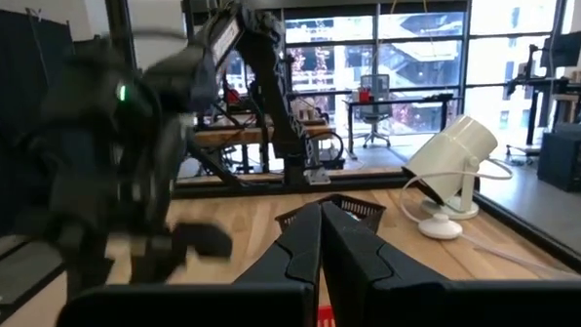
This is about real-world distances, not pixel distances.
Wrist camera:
The spot at pixel 352,52 and the spot at pixel 520,176 sit about 2.46 metres from each other.
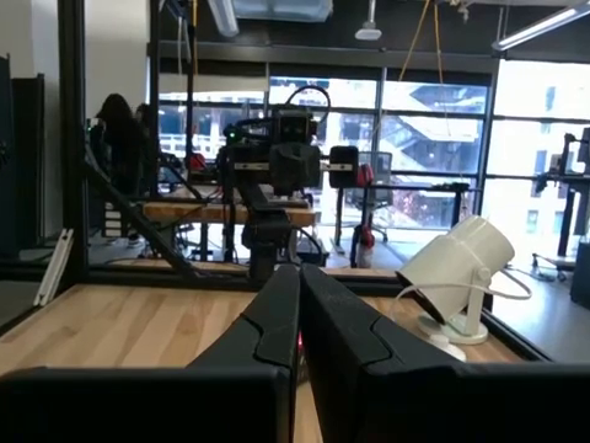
The spot at pixel 9,270 and the spot at pixel 47,313 sit about 0.24 metres from each other.
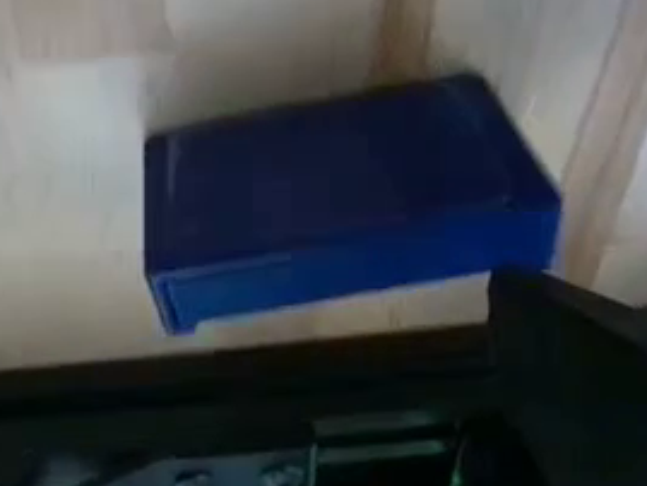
The spot at pixel 407,275 and the spot at pixel 297,208 sit about 0.02 metres from each other.
